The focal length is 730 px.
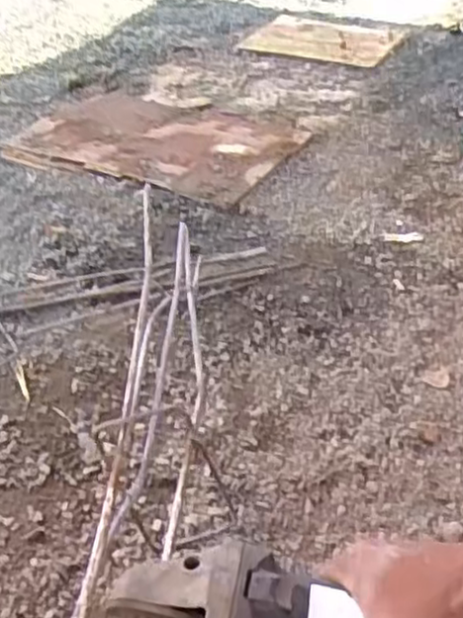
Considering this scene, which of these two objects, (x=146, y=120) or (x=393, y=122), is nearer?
(x=146, y=120)

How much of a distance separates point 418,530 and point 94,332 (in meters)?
0.432

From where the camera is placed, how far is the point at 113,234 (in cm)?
106.6

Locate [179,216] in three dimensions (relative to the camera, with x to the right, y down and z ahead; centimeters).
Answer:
(-7.8, -13.9, 111.8)

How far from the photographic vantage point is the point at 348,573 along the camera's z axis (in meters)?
0.408

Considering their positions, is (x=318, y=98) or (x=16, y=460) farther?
(x=318, y=98)

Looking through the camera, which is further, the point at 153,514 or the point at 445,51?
the point at 445,51

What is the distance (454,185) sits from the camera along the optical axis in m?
1.338

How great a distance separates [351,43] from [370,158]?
0.713 m

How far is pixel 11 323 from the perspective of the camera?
86.0 cm

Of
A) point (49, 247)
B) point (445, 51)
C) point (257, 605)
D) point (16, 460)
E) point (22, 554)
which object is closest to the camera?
point (257, 605)

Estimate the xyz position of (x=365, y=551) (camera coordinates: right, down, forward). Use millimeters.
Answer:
(77, 139, 410)

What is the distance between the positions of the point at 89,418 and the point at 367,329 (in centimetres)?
37.3

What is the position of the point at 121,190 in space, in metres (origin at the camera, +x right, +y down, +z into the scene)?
(-0.172, -0.184, 1.168)

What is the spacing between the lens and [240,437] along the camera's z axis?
0.745m

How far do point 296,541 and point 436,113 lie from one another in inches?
50.09

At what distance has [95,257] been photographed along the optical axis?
100.9 cm

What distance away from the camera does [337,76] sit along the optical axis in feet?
5.882

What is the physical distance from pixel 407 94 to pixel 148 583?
1549mm

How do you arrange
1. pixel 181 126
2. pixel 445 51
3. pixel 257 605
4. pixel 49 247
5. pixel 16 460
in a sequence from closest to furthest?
1. pixel 257 605
2. pixel 16 460
3. pixel 49 247
4. pixel 181 126
5. pixel 445 51

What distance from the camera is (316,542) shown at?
0.640 meters

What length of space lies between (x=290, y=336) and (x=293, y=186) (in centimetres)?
41.2

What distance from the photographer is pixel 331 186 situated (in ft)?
4.137
